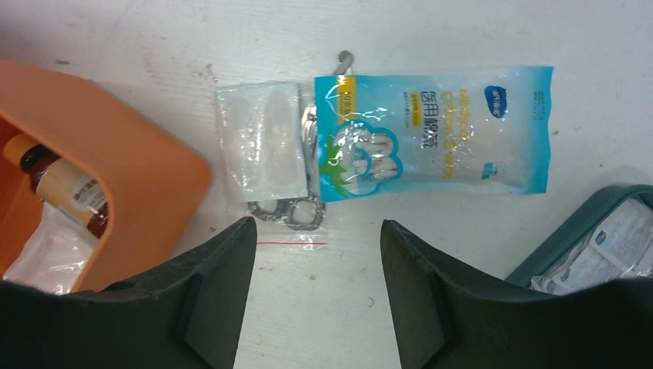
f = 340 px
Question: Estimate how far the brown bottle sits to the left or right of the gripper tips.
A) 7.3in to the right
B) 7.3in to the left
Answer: B) 7.3in to the left

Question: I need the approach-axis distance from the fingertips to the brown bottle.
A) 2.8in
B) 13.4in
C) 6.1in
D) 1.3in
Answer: A) 2.8in

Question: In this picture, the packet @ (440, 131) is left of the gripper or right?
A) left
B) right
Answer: B) right

